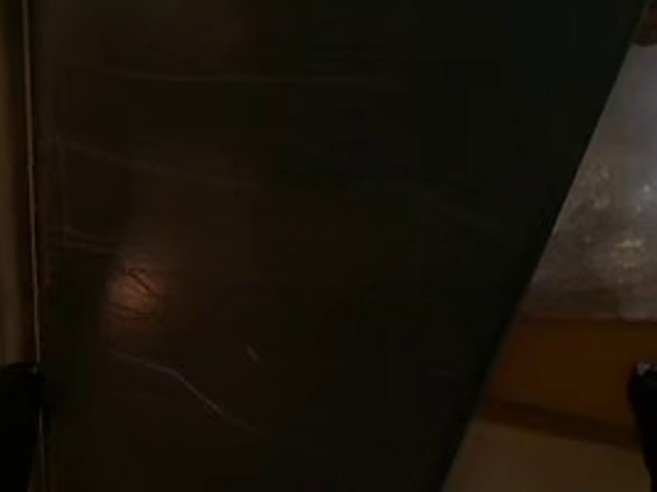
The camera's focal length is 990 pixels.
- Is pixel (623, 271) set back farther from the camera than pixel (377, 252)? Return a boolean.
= true
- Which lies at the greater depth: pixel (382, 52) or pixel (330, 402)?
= pixel (330, 402)
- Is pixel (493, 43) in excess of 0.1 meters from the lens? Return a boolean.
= false
